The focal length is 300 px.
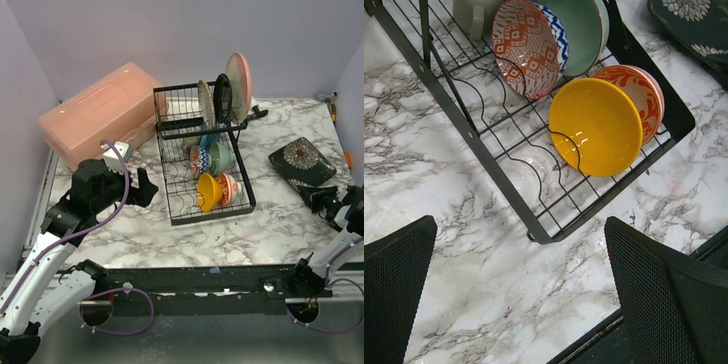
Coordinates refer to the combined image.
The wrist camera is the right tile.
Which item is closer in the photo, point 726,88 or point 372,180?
point 372,180

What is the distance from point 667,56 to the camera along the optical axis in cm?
54.5

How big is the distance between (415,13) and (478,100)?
153 millimetres

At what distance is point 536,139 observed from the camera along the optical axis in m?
0.42

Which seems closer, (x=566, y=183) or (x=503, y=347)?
(x=503, y=347)

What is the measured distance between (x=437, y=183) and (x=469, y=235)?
0.245ft

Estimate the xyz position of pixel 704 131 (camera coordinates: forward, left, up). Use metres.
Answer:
(0.530, -0.278, 0.088)

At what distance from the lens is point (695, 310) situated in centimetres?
6.8

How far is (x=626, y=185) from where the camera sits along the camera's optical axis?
0.38 metres

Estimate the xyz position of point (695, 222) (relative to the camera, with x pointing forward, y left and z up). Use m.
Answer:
(0.476, -0.235, -0.064)

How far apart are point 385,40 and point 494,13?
151 mm

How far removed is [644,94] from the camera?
0.36 metres

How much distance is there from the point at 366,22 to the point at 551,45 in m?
0.25

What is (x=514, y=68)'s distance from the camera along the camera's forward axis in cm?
41.2

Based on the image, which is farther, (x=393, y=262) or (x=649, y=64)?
(x=649, y=64)

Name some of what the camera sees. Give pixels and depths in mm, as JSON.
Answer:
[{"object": "patterned bowls", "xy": [525, 49], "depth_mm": 404}, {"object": "yellow bowl", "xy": [595, 125], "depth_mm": 376}]

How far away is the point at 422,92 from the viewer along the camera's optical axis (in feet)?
1.26

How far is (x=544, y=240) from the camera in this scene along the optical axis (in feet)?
1.12
